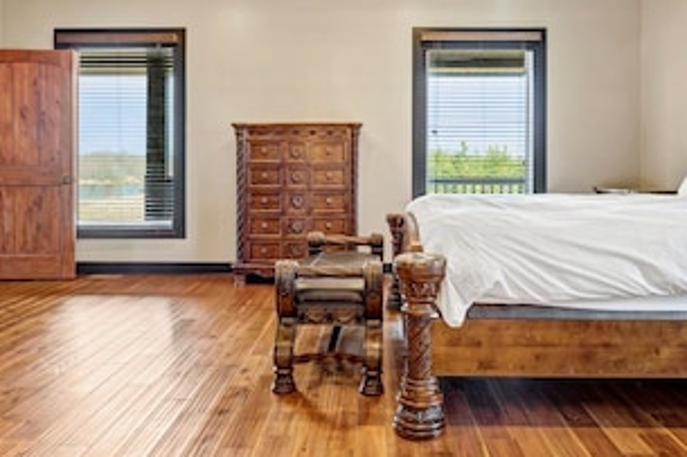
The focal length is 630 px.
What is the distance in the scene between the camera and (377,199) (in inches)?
227

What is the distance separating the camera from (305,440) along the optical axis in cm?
242

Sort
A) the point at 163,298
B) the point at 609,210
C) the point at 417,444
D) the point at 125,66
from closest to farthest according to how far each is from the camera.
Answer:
the point at 417,444, the point at 609,210, the point at 163,298, the point at 125,66

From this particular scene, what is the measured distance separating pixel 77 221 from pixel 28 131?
0.94 m

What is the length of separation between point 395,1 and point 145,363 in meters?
3.83

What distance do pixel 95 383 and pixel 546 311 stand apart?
81.6 inches

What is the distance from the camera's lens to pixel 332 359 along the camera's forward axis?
11.0 ft

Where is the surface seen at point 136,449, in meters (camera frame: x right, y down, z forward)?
(-0.74, 0.78, 2.38)

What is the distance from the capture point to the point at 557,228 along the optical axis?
100 inches

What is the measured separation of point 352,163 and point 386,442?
10.6 ft

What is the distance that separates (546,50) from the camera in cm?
554

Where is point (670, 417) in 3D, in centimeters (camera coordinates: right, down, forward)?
(135, 77, 262)

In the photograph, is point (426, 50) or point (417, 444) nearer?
point (417, 444)

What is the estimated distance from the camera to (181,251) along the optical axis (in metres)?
5.92

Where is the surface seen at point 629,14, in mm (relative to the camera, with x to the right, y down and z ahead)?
(2605, -1956, 5464)

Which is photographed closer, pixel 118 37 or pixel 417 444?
pixel 417 444

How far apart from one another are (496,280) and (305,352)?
1.35 meters

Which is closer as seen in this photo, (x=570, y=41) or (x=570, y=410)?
(x=570, y=410)

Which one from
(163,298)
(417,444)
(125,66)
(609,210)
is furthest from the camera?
(125,66)

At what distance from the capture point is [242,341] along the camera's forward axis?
12.3 ft

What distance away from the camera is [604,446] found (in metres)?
2.36

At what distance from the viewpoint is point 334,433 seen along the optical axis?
8.13ft

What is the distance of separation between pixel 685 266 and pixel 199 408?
6.75ft
